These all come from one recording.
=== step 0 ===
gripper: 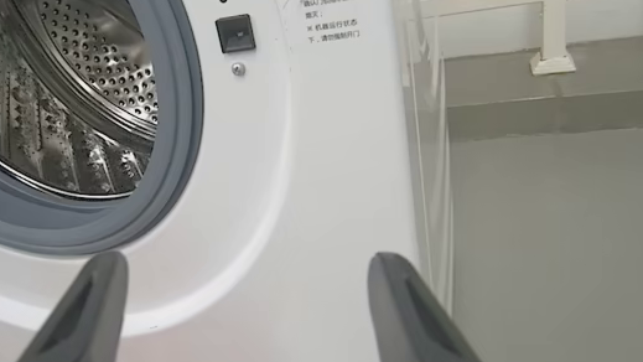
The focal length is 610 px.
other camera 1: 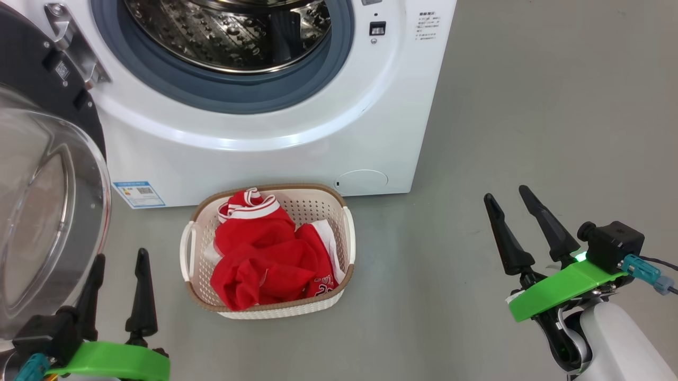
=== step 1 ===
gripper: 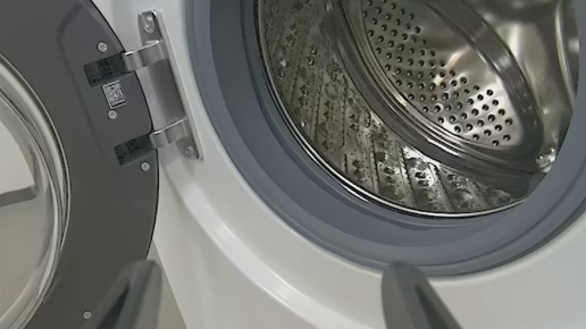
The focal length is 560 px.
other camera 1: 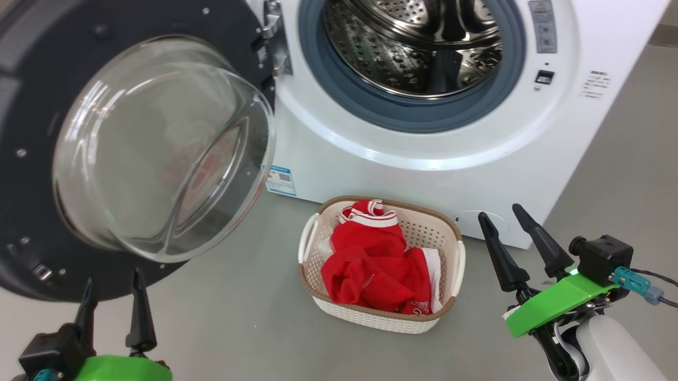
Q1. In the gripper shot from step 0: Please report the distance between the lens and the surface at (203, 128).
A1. It's about 40.7 centimeters away.

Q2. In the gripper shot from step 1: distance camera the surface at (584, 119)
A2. The camera is 32.0 centimeters from the surface at (584, 119).

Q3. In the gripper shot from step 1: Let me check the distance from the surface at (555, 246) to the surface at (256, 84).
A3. Somewhere around 29.2 centimeters.

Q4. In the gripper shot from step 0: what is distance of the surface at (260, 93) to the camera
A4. 38.3 centimeters.

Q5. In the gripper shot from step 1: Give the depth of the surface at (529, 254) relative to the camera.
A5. 38.2 centimeters.

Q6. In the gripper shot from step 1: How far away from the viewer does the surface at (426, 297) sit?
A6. 8.7 centimeters or so.

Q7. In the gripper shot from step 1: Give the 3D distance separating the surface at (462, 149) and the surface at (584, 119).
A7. I get 42.4 centimeters.

